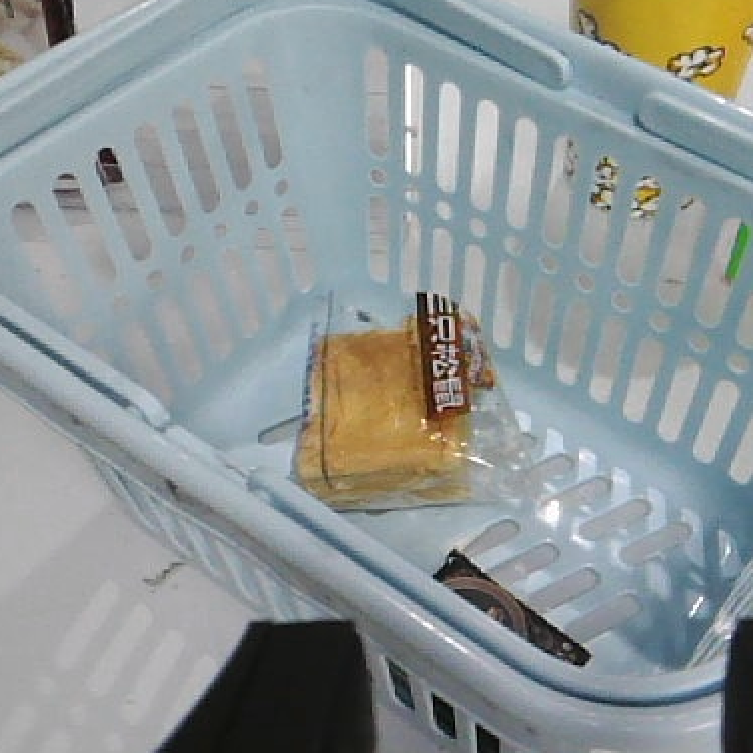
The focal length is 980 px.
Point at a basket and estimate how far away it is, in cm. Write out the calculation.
Pixel: (733, 319)
Edge pixels: (233, 587), (594, 46)
Span in pixels = √((594 - 233)² + (587 - 46)²) = 650 px
Real span ≈ 25.4 cm
Depth = focal length × real span / span in pixels = 980 × 25.4 / 650 = 38.3 cm
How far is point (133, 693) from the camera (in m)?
0.405
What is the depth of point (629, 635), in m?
0.425
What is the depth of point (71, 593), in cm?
42.8
